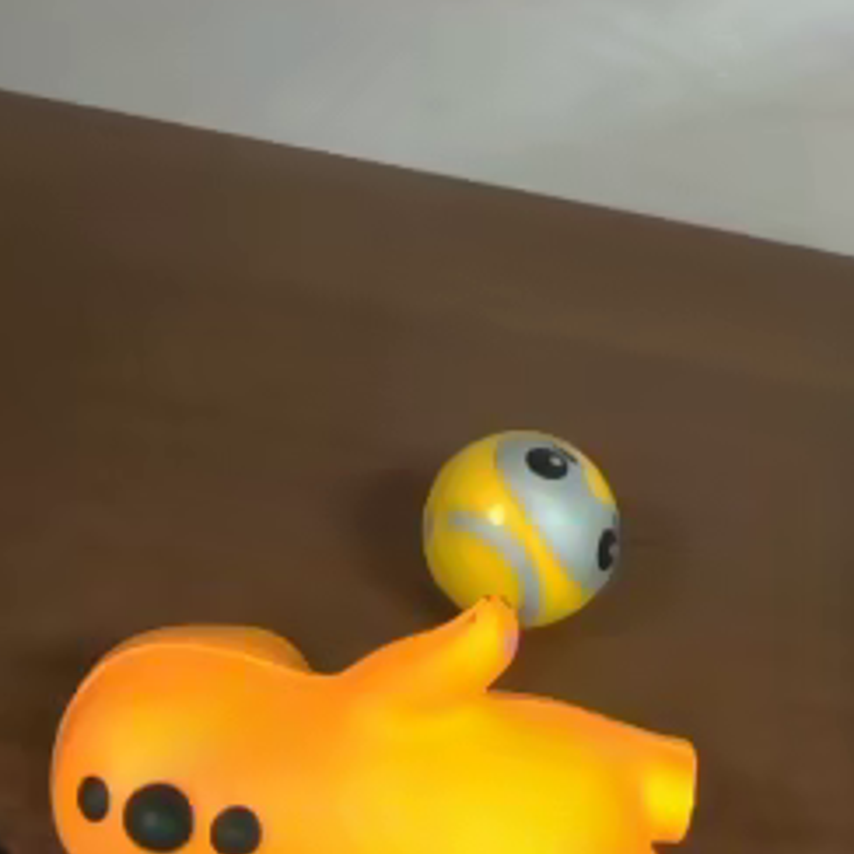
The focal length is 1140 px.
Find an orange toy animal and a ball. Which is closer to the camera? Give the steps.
Orange toy animal: pixel (397, 813), depth ≈ 21.5 cm
Ball: pixel (519, 509), depth ≈ 30.7 cm
Compare the depths: 21.5 < 30.7
Closer: orange toy animal
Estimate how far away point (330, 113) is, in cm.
61.4
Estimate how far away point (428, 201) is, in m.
0.590
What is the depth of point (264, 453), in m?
0.398
